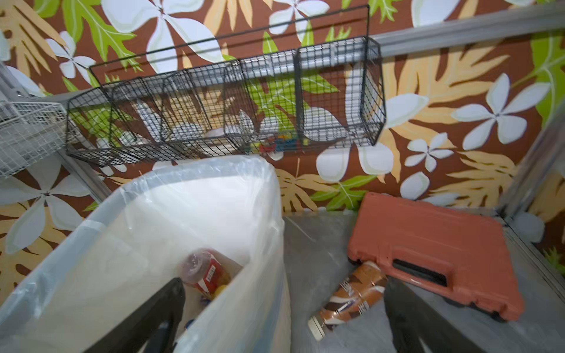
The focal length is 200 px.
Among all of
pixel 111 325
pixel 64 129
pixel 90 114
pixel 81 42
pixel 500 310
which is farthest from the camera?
pixel 90 114

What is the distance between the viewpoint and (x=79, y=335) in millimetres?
213

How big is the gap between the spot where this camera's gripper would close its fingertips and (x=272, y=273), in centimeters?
6.8

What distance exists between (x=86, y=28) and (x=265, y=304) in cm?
59.1

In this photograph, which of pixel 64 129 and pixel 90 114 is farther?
pixel 90 114

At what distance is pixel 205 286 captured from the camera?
1.198 feet

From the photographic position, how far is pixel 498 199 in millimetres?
502

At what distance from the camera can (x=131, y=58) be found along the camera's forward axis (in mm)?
384

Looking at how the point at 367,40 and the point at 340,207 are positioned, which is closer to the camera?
the point at 367,40

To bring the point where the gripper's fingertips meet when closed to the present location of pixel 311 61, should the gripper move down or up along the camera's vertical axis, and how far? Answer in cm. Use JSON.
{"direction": "up", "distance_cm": 24.1}

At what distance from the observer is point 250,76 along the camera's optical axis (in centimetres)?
37.9

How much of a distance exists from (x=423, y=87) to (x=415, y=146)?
0.12 metres

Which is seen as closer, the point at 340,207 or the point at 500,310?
the point at 500,310

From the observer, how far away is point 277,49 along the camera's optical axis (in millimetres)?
376

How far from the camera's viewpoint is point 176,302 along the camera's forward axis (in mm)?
88

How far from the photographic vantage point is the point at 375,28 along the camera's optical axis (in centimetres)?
34.0

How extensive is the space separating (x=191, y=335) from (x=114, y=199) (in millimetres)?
255

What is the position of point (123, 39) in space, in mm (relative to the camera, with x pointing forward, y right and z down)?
(402, -323, -259)

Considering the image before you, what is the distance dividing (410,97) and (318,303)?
16.94 inches

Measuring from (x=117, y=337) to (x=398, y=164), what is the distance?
0.55 meters

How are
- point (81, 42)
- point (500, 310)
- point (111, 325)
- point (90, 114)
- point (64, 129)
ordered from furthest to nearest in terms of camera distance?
point (90, 114), point (64, 129), point (81, 42), point (500, 310), point (111, 325)

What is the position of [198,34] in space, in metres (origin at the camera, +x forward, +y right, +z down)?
(0.379, -0.160, -0.252)

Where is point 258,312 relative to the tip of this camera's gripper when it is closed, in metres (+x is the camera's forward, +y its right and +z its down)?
(0.043, -0.016, 0.039)

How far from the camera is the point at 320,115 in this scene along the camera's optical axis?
44.2cm

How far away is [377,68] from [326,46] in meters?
0.11

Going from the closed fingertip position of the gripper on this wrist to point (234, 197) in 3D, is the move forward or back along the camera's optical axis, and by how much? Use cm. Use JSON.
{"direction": "forward", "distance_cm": 22.0}

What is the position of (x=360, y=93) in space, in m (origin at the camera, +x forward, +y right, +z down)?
(0.402, 0.158, -0.156)
